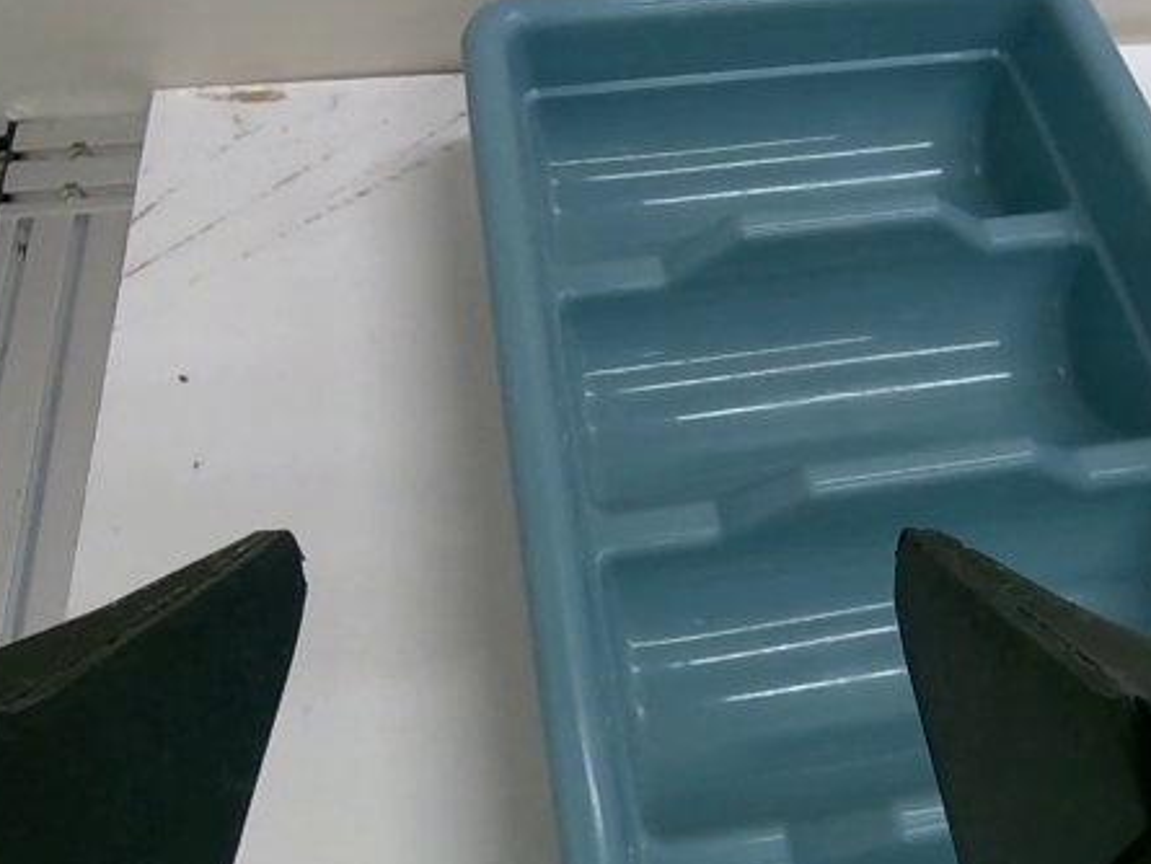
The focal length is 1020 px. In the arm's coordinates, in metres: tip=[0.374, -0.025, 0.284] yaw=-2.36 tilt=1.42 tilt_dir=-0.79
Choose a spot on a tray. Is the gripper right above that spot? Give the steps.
Tray: at (857, 252)
Going straight down, the gripper lands at: (594, 802)
Gap right in the picture ≈ 0.116 m
Gap up in the picture ≈ 0.248 m
Picture right, in the arm's axes = (cos(yaw), sin(yaw)) = (cos(-2.36), sin(-2.36)) = (-0.710, -0.704)
Picture up, in the arm's axes = (-sin(yaw), cos(yaw)) = (0.704, -0.710)
Move = gap right × picture right + gap up × picture up = 0.116 × (-0.710, -0.704) + 0.248 × (0.704, -0.710) = (0.092, -0.258) m
New position = tip + move = (0.374, -0.025) + (0.092, -0.258) = (0.466, -0.283) m
Distance to move = √(0.092² + (-0.258)²) = 0.274 m
Lined up (within 0.02 m)? 0.274 ≥ 0.02, so no
